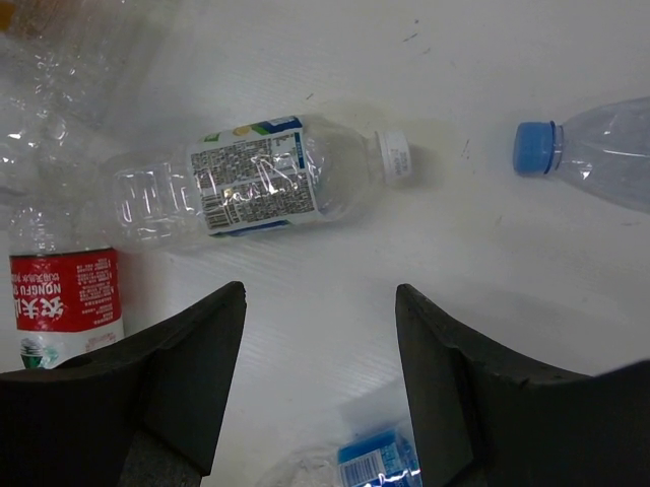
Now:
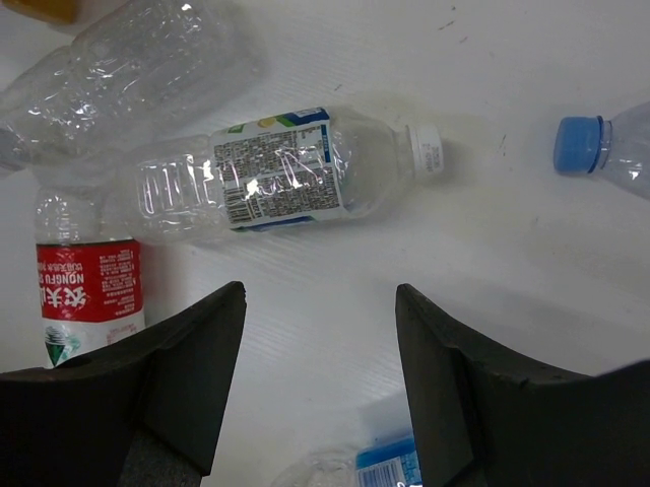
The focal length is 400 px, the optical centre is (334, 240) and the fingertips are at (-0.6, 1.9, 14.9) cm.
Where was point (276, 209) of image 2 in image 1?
[253, 214]
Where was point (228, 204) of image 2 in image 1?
[206, 210]
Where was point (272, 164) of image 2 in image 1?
[248, 171]
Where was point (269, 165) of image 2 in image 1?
[245, 172]
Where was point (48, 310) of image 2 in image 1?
[23, 322]
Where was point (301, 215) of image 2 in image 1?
[277, 219]
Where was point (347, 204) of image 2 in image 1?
[322, 208]
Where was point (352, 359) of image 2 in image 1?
[332, 358]
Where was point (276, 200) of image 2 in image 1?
[253, 205]
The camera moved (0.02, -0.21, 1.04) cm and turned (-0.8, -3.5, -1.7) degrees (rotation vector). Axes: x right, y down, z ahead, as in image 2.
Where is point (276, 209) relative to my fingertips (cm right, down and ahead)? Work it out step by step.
Same point in image 1: (253, 214)
Lens distortion: small
Corrected for the turn = (253, 214) rotated by (0.8, 3.5, 1.7) degrees = (279, 207)
Shift in x = 279 - 276 = 3 px, too small to triangulate
Estimated depth ≈ 22.6 cm
Right of the camera = (x - centre x) · depth / focal length = (276 - 334) · 22.6 / 400 = -3.3 cm
Down from the camera = (y - centre y) · depth / focal length = (209 - 240) · 22.6 / 400 = -1.8 cm
From the fingertips = (right, down, depth) - fingertips = (-3.3, -1.8, 22.6) - (-0.6, 1.9, 14.9) = (-2.7, -3.7, 7.7) cm
Between the fingers? no
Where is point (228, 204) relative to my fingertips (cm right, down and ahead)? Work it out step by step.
Same point in image 1: (206, 210)
Lens distortion: small
Corrected for the turn = (206, 210) rotated by (0.8, 3.5, 1.7) degrees = (233, 202)
Shift in x = 233 - 228 = 5 px, too small to triangulate
Estimated depth ≈ 22.7 cm
Right of the camera = (x - centre x) · depth / focal length = (228 - 334) · 22.7 / 400 = -6.0 cm
Down from the camera = (y - centre y) · depth / focal length = (204 - 240) · 22.7 / 400 = -2.0 cm
From the fingertips = (right, down, depth) - fingertips = (-6.0, -2.0, 22.7) - (-0.6, 1.9, 14.9) = (-5.4, -3.9, 7.8) cm
Between the fingers? no
